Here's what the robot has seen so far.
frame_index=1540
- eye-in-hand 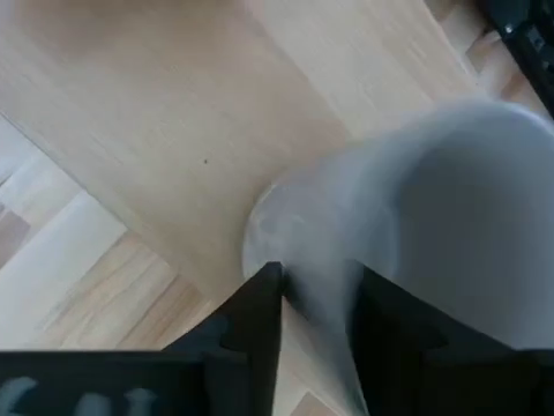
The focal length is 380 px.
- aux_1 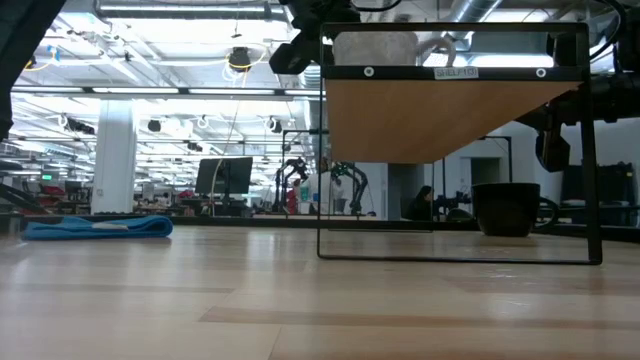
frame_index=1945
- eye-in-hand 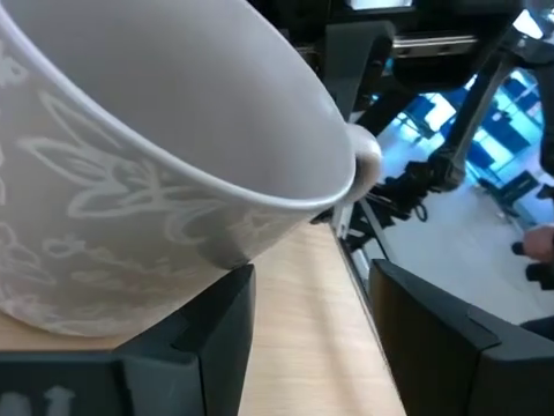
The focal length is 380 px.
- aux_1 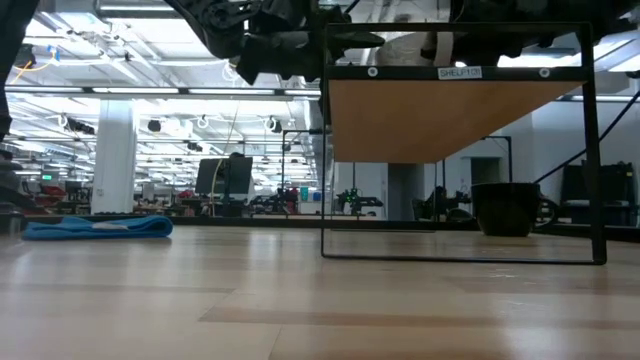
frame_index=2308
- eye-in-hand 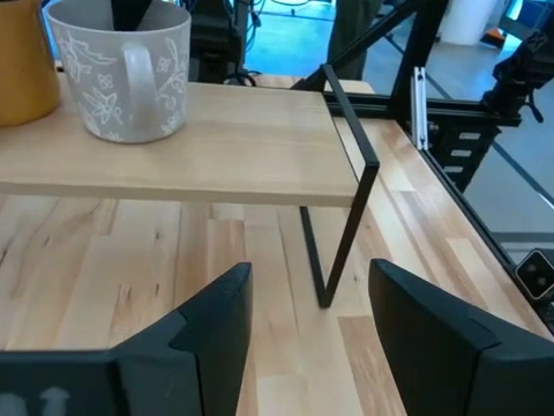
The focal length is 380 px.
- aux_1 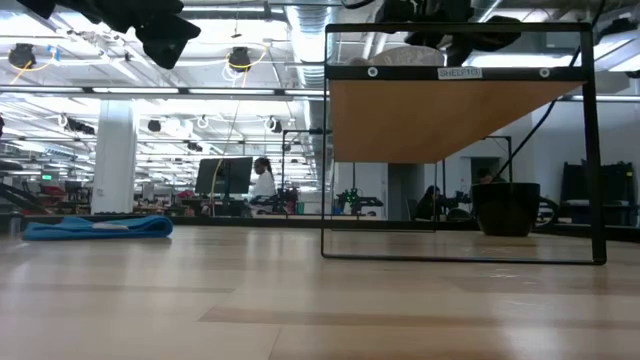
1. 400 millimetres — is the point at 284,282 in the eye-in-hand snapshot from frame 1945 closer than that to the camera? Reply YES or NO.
YES.
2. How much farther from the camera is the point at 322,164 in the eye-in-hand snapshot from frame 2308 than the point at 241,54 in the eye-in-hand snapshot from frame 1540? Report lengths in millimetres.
154 millimetres.
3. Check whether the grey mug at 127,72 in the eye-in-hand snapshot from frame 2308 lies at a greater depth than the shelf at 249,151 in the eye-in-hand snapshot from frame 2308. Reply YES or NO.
NO.
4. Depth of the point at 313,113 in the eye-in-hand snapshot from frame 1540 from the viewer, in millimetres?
182 millimetres.
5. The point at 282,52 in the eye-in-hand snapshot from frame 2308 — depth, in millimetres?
3261 millimetres.
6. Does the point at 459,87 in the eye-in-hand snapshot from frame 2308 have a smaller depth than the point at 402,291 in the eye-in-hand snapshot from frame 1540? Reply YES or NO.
NO.
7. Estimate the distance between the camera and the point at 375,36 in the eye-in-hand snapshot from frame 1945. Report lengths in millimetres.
163 millimetres.
